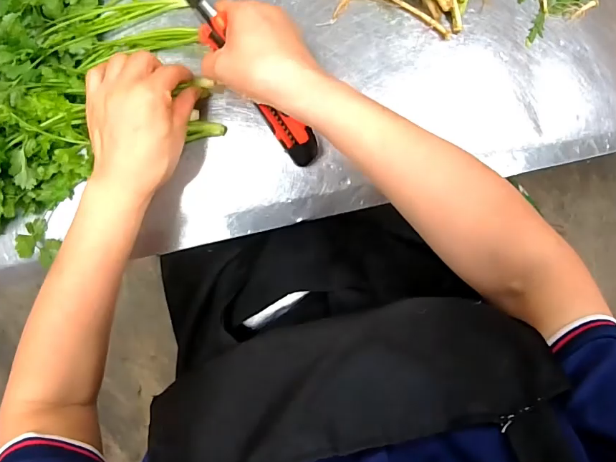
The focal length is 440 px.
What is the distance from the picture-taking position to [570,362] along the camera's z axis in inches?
7.99

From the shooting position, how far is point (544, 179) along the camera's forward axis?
112.4 centimetres

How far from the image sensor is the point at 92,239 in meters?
0.293

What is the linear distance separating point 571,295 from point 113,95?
0.345 meters

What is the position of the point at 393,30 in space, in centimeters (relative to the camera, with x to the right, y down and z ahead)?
(9.0, -19.2, 39.4)

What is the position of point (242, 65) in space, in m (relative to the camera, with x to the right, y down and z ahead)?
(-0.042, -0.116, 0.291)

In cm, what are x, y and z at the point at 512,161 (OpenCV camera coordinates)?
(20.5, -6.6, 39.8)

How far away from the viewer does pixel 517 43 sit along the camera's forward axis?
0.397m

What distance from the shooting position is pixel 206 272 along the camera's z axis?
1.576 feet

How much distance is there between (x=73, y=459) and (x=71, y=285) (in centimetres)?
12.6

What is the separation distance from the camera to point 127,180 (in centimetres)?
30.3

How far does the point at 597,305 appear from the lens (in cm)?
22.5

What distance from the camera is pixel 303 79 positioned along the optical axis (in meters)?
0.285

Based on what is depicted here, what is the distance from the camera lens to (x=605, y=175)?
1.128 metres
